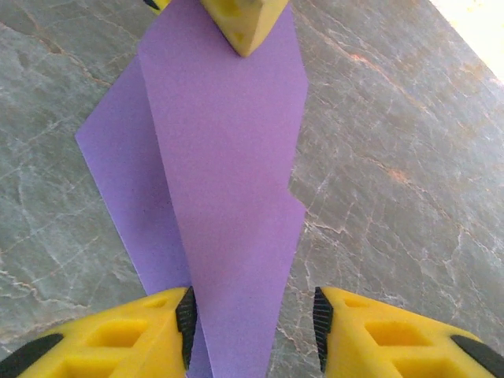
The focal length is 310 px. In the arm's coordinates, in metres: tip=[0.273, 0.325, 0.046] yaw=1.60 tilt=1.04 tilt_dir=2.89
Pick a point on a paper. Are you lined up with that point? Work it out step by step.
Paper: pixel (217, 114)
Where the gripper would land if lowered straight down: (231, 311)
Error right in the image ≈ -0.020 m
Error up in the image ≈ 0.057 m
Image right, in the arm's axes = (cos(yaw), sin(yaw)) = (cos(1.60), sin(1.60)) = (-0.029, 1.000)
Image up, in the arm's axes = (-sin(yaw), cos(yaw)) = (-1.000, -0.029)
Move = error right × image right + error up × image up = -0.020 × (-0.029, 1.000) + 0.057 × (-1.000, -0.029) = (-0.056, -0.022) m
Target = tip + move = (0.273, 0.325) + (-0.056, -0.022) = (0.217, 0.303) m
Length of the move = √((-0.056)² + (-0.022)²) = 0.060 m
Lined up (within 0.02 m)? 0.060 ≥ 0.02, so no
